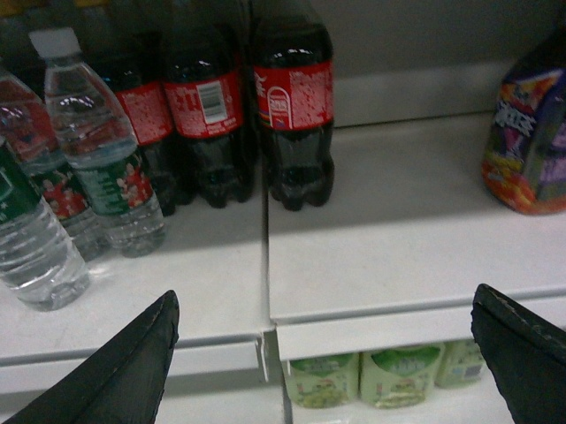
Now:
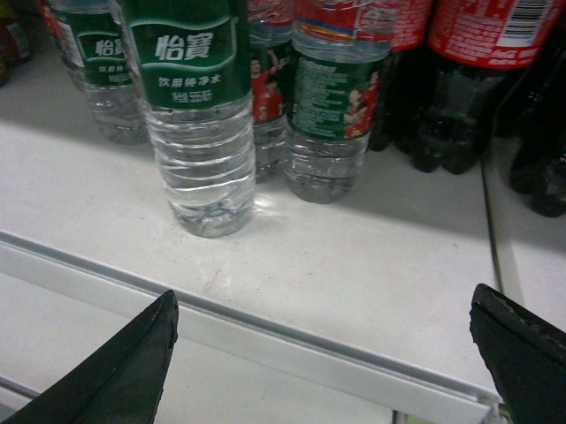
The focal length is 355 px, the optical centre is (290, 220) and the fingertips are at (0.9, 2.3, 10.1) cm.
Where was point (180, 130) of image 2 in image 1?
out of view
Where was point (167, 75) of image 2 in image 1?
out of view
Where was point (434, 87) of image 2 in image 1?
[195, 154]
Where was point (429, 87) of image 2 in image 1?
[191, 155]
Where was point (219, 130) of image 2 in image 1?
[20, 236]
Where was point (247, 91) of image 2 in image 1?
[36, 203]
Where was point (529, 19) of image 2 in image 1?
[214, 106]
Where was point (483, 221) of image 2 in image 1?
[258, 228]
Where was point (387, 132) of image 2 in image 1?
[185, 190]
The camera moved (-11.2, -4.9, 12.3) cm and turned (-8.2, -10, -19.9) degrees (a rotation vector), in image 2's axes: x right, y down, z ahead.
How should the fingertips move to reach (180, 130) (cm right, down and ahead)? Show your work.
Same point in image 1: out of view, so can't triangulate
Estimated depth ~ 18.8 cm
Right of the camera = (x - centre x) * depth / focal length = (180 - 290) * 18.8 / 355 = -5.8 cm
Down from the camera = (y - centre y) * depth / focal length = (130 - 220) * 18.8 / 355 = -4.8 cm
Offset = (right, down, depth) - fingertips = (-5.8, -4.8, 18.8) - (0.9, 2.3, 10.1) = (-6.7, -7.1, 8.7) cm
Between the fingers? no
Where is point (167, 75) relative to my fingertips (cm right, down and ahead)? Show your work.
Same point in image 1: out of view, so can't triangulate
Estimated depth ~ 16.6 cm
Right of the camera = (x - centre x) * depth / focal length = (167 - 290) * 16.6 / 355 = -5.8 cm
Down from the camera = (y - centre y) * depth / focal length = (75 - 220) * 16.6 / 355 = -6.8 cm
Offset = (right, down, depth) - fingertips = (-5.8, -6.8, 16.6) - (0.9, 2.3, 10.1) = (-6.7, -9.1, 6.5) cm
Between the fingers? no
